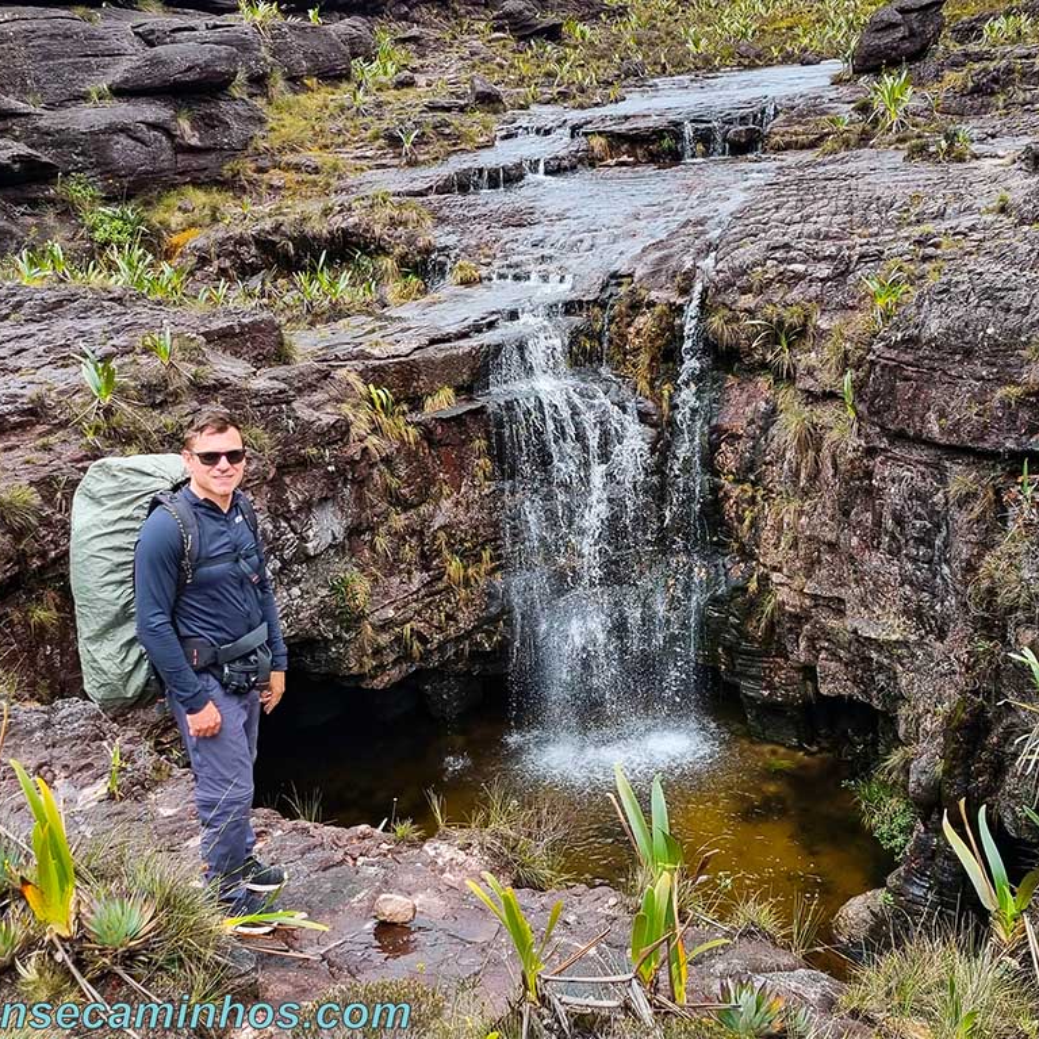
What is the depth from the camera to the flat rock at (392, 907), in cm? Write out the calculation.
Edge pixels: (372, 909), (416, 909)
Real span across the line of sight ≈ 21.0 cm
Apparent span = 416 − 372 = 44 px
Focal length ≈ 870 px
Depth = focal length × real span / apparent span = 870 × 21.0 / 44 = 415.2 cm
